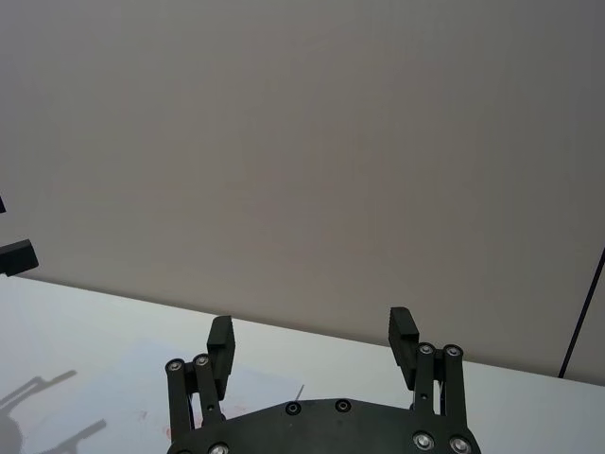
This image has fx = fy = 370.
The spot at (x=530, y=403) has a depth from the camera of 37.6cm.
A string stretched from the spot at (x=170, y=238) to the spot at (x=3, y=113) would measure 28.0cm.
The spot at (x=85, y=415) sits 34.4cm from the camera.
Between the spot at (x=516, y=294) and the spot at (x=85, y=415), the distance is 46.2cm.
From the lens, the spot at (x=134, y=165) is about 48.8cm away.
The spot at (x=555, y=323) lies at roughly 41.6cm from the camera.
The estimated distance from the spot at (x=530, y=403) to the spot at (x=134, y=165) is 53.7cm.
